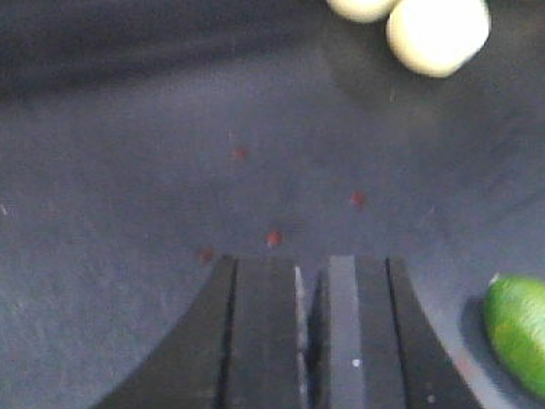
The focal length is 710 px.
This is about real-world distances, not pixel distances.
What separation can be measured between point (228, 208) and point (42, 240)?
12.3cm

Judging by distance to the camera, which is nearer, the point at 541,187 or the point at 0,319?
the point at 0,319

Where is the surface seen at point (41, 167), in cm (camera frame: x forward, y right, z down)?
(51.0, -16.1, -2.7)

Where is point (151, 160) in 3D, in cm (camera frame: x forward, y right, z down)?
(52.6, -8.8, -3.3)

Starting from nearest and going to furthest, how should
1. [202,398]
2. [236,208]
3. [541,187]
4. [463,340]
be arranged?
[202,398] → [463,340] → [236,208] → [541,187]

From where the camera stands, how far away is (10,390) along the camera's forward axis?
418 millimetres

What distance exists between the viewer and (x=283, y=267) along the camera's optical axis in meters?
0.11

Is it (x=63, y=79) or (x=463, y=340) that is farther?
(x=63, y=79)

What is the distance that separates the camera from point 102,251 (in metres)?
0.48

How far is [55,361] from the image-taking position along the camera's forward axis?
431mm

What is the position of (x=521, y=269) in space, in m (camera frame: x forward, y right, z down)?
(0.506, 0.176, 0.045)

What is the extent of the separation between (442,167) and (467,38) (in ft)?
0.37

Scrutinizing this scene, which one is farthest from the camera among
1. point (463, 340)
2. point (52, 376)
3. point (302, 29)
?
point (302, 29)

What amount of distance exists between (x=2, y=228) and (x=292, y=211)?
0.628 ft

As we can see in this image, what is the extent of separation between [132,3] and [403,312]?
577 mm

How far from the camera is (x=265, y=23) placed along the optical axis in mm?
633

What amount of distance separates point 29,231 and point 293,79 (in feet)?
0.80

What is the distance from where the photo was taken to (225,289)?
4.14 inches

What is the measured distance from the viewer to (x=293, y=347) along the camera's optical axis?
0.303 ft

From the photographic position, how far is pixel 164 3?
63.0cm

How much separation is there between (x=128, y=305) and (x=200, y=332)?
14.69 inches

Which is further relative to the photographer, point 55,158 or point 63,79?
point 63,79

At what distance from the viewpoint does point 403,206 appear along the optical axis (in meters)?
0.53
